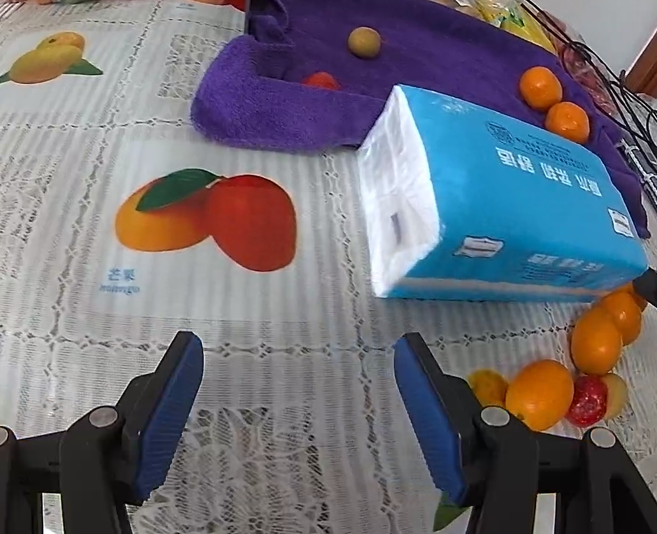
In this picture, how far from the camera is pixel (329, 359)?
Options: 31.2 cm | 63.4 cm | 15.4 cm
15.4 cm

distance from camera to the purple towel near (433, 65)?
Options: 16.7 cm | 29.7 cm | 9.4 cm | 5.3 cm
29.7 cm

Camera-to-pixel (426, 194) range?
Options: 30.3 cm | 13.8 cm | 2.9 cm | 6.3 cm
13.8 cm

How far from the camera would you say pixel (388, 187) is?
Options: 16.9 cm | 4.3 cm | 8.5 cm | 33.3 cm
16.9 cm

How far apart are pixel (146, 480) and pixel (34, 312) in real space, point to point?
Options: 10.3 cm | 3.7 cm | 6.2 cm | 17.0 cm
10.3 cm

